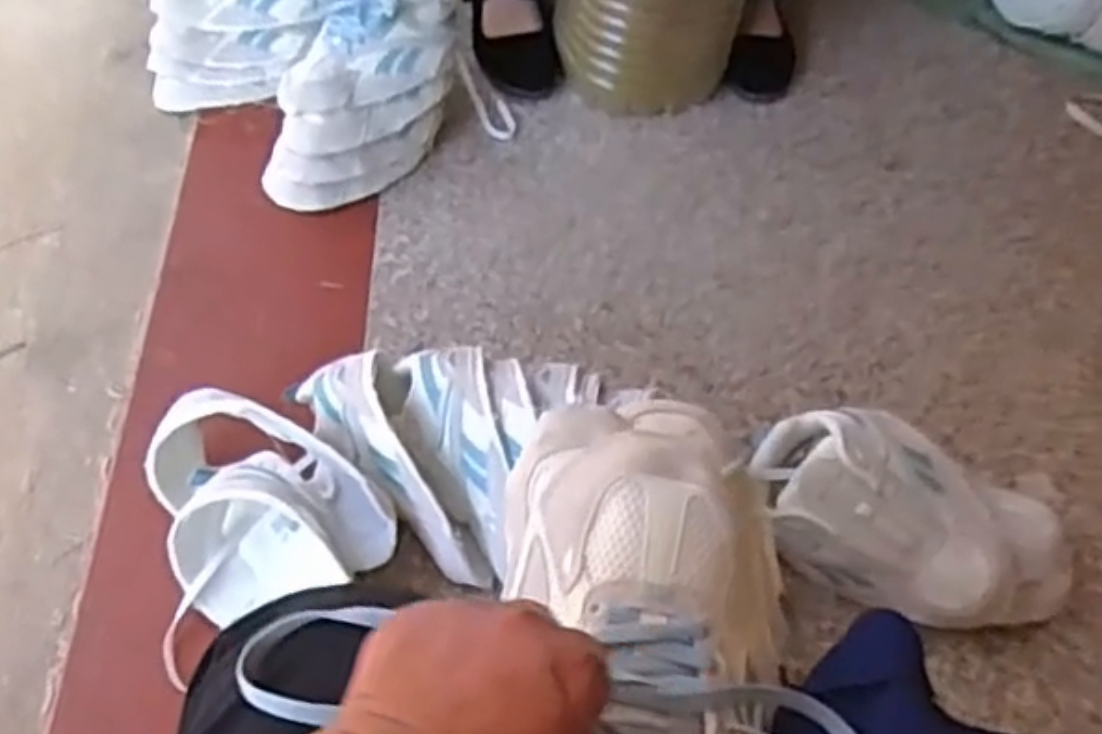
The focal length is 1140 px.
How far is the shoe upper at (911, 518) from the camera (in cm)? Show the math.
Edge pixels: (756, 446), (1065, 602)
Real size ≈ 28.7 cm
Apparent size = sqrt((1065 - 756)^2 + (602 - 446)^2) = 346 px
Depth = focal length * real size / apparent size = 1140 * 28.7 / 346 = 94.6 cm
